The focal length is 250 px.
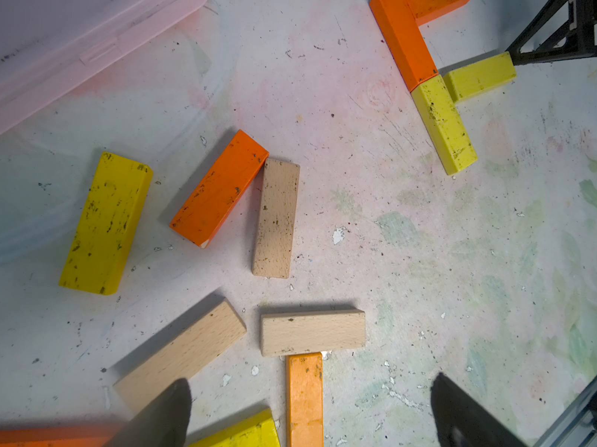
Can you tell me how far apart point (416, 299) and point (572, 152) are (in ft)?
0.921

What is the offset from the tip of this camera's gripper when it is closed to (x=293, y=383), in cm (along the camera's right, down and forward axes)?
(-0.9, 6.4, 10.3)

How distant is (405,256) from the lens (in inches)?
9.44

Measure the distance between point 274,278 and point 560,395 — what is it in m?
0.368

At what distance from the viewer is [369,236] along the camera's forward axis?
233 millimetres

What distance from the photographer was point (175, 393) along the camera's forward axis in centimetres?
8.3

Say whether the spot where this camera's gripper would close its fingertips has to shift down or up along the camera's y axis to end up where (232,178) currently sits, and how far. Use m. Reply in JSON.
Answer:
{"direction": "up", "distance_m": 0.087}

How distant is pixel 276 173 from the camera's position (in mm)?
205

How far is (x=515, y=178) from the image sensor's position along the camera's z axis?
10.97 inches

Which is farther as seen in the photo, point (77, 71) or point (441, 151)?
point (441, 151)

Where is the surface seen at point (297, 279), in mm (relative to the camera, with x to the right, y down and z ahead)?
(-1, 47, 216)

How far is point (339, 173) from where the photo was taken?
0.762 ft

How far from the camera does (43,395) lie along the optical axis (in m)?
0.172

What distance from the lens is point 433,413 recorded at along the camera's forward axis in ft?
0.275

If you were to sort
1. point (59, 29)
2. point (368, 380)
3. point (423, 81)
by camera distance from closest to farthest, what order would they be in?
point (59, 29) → point (368, 380) → point (423, 81)

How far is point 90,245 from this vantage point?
0.574 ft

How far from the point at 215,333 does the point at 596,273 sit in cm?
45.6

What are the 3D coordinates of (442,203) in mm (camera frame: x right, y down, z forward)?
(150, -18, 254)

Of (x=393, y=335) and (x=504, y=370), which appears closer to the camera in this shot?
(x=393, y=335)

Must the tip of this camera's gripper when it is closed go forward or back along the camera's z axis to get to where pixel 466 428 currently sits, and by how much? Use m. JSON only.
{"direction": "back", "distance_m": 0.027}

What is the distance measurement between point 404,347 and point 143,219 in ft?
0.818

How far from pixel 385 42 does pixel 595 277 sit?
0.374 metres

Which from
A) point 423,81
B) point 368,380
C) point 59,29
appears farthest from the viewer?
point 423,81

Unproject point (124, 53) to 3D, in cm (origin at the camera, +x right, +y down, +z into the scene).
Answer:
(-12.6, -11.6, 19.8)

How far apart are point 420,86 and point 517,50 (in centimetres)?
12.2

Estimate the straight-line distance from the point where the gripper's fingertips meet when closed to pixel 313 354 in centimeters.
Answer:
11.9

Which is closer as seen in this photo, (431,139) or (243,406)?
(243,406)
